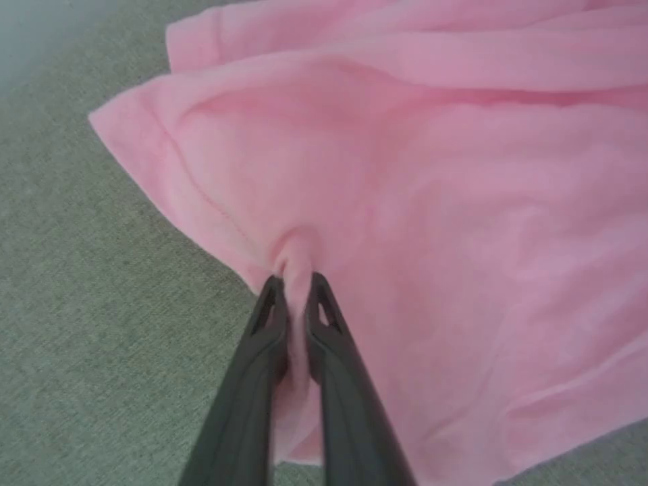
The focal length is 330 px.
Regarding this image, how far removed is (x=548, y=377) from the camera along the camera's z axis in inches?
4.73

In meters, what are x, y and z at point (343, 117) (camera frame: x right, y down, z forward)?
(0.007, -0.046, 0.121)

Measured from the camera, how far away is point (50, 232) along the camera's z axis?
0.465 ft

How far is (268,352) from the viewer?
72mm

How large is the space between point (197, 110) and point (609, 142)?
149mm

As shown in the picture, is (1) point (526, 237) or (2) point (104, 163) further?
(2) point (104, 163)

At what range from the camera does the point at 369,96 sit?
0.120 meters

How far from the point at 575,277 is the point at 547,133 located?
0.053m

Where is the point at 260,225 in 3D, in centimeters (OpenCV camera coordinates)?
(-2.2, -0.6, 11.3)

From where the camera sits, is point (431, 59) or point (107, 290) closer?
point (431, 59)

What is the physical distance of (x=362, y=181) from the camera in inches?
4.85

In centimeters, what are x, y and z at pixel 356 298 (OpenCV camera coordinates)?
(1.1, 2.0, 12.0)

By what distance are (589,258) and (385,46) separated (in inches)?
4.12

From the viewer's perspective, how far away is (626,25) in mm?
119

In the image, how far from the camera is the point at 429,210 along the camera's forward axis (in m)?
0.123

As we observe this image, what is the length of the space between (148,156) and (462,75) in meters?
0.117

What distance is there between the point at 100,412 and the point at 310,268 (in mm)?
107

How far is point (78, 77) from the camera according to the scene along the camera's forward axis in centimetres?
15.7

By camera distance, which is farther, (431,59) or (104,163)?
(104,163)

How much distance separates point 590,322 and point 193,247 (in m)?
0.155

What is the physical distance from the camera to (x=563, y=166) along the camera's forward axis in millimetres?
121
